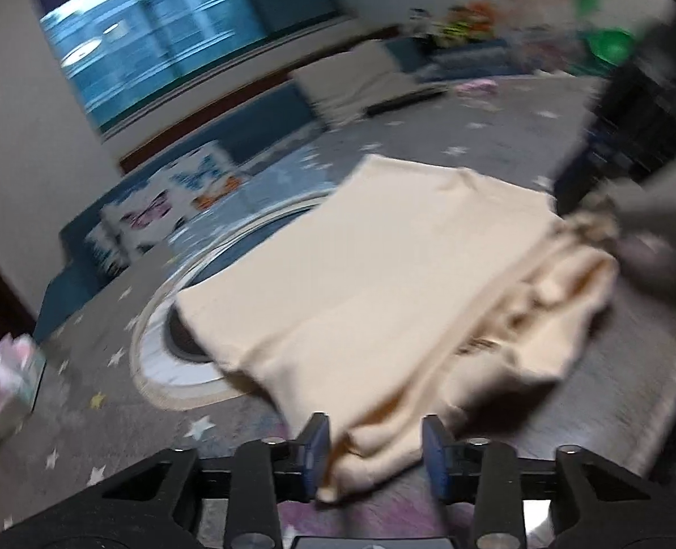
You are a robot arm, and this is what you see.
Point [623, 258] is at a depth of 0.7 feet.
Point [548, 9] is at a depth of 5.5 feet.
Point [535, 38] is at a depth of 5.4 feet.
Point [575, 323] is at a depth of 0.6 feet.
